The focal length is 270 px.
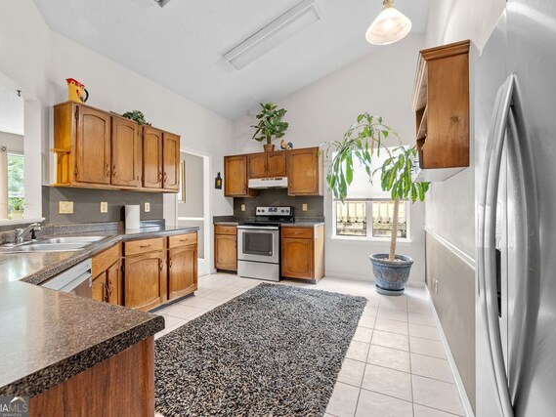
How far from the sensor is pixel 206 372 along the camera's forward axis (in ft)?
6.08

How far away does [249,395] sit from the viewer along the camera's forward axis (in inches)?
64.6

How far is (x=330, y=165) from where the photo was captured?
4.44m

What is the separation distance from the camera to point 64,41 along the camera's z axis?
2.58 m

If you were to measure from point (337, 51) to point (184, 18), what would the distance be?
7.42ft

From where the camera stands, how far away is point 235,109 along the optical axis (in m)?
4.76

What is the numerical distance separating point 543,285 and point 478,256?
299mm

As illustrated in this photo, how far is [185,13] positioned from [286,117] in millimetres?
2384

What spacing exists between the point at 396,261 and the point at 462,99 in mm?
2456

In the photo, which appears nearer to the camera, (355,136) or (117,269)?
(117,269)

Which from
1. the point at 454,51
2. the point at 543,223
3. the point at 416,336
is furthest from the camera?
the point at 416,336

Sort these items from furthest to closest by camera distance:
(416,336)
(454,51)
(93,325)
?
(416,336)
(454,51)
(93,325)

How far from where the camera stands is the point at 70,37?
2.61 m

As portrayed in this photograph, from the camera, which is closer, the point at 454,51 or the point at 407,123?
the point at 454,51

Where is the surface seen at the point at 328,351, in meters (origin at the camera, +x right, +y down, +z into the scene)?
(0.41, 1.14, 2.16)

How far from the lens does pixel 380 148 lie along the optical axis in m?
4.19

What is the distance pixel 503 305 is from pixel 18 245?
258 centimetres

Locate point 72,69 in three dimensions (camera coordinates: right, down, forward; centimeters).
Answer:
(-199, -135, 264)

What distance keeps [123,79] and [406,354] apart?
155 inches

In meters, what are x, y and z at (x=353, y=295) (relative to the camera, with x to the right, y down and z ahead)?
(0.98, 1.13, 3.50)

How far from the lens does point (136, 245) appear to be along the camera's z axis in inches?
104

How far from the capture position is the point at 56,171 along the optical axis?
243cm

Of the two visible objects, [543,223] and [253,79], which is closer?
[543,223]
